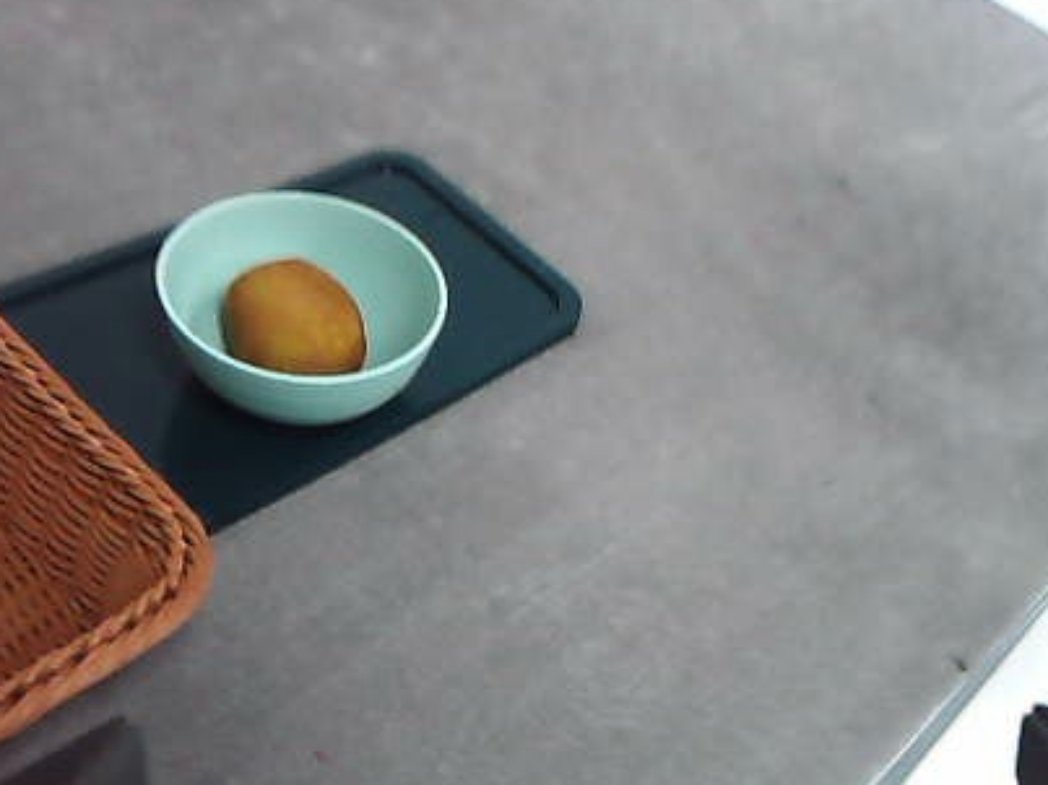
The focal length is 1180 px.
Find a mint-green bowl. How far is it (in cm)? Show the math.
Pixel: (386, 266)
Opposite edges: (168, 239), (419, 365)
Size in the image = √((419 − 168)² + (365 − 239)²) = 281 px
Real size ≈ 12.3 cm
Depth = focal length × real size ÷ size in the image = 1180 × 12.3 ÷ 281 = 51.7 cm
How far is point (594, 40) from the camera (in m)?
0.802
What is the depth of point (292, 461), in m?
0.511
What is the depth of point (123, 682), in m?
0.430
